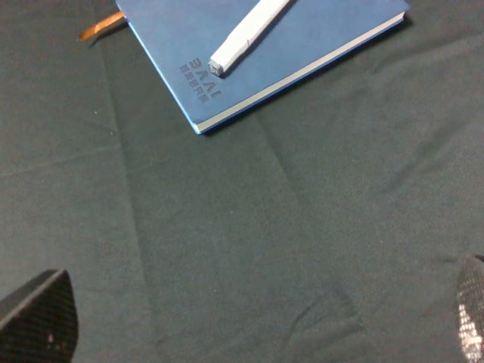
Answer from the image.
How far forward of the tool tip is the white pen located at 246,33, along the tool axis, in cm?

Around 28.7 cm to go.

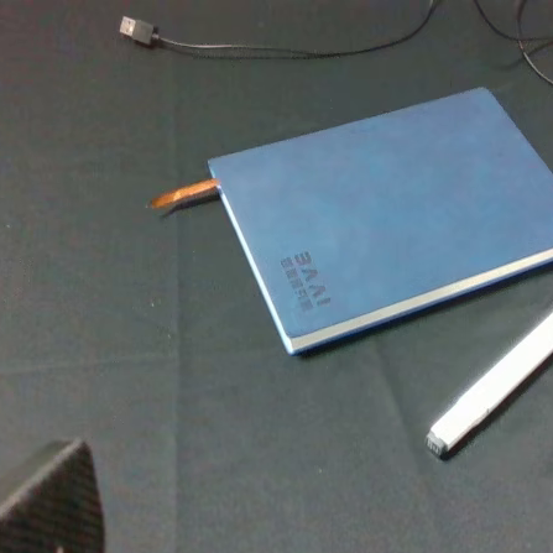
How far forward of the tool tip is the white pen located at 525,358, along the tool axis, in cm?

Around 27.9 cm to go.

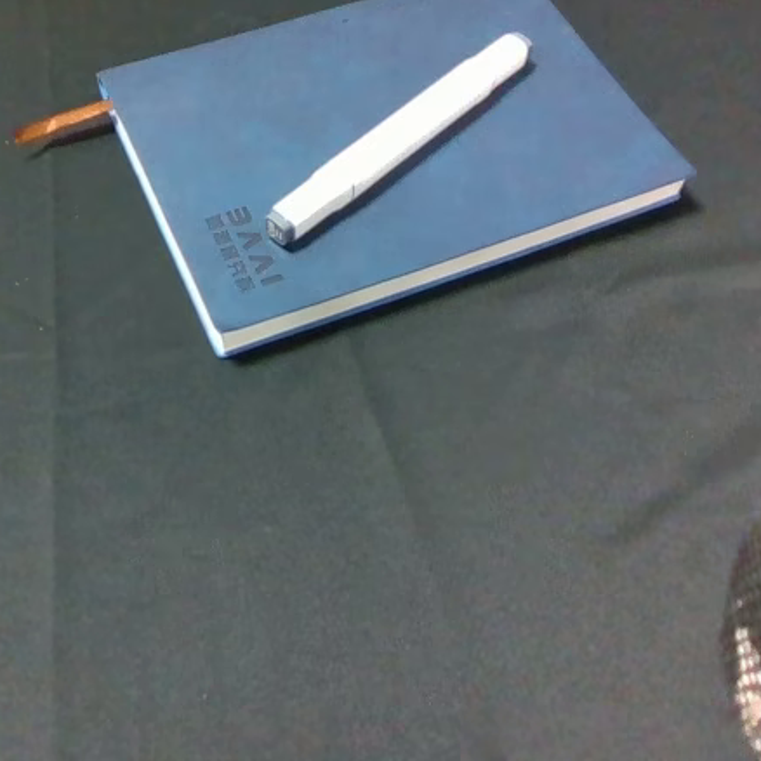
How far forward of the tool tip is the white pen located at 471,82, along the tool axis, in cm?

Around 34.6 cm to go.

